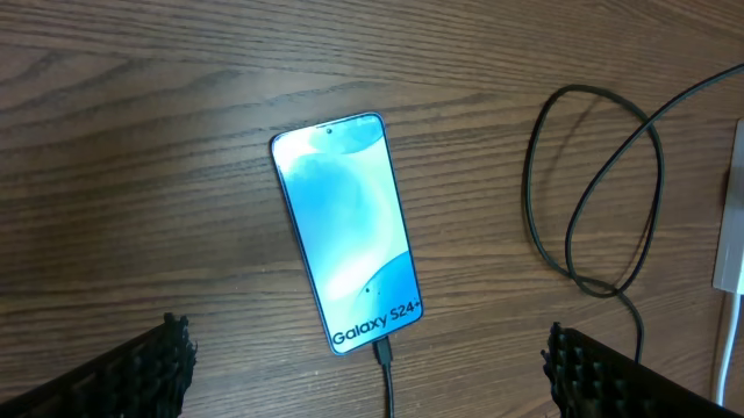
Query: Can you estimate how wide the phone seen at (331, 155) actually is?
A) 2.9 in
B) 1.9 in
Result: A
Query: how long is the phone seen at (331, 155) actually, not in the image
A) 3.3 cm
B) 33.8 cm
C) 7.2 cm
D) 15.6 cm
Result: D
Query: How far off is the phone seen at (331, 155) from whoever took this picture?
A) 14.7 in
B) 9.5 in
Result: B
